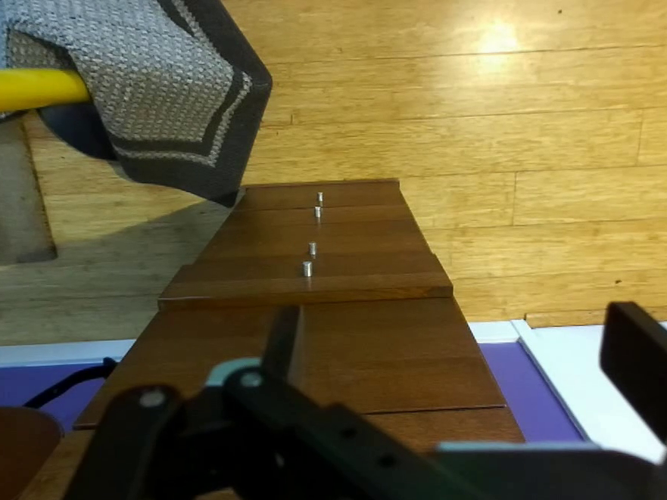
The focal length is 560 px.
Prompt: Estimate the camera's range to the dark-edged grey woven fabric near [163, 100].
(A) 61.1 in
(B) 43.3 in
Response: (B) 43.3 in

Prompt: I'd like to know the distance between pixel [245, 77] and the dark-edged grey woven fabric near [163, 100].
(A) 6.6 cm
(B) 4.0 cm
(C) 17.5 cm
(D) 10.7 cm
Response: (C) 17.5 cm

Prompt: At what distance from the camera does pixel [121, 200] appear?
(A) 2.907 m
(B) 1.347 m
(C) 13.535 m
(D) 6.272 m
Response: (B) 1.347 m

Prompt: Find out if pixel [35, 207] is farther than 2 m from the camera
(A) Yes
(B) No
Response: (B) No

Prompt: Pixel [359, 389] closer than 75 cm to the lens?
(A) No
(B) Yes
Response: (B) Yes

